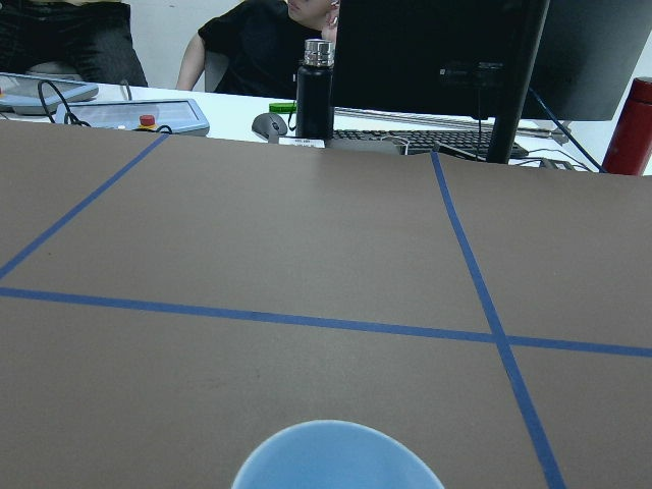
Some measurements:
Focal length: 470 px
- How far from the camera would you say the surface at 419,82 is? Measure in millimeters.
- Looking through the camera, the surface at 419,82 is about 772 mm away.
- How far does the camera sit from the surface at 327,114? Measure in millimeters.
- Relative to the camera, the surface at 327,114 sits at a depth of 838 mm.
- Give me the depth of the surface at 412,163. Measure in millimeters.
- The estimated depth of the surface at 412,163 from the camera is 668 mm.
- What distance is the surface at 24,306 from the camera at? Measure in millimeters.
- The surface at 24,306 has a depth from the camera of 351 mm.
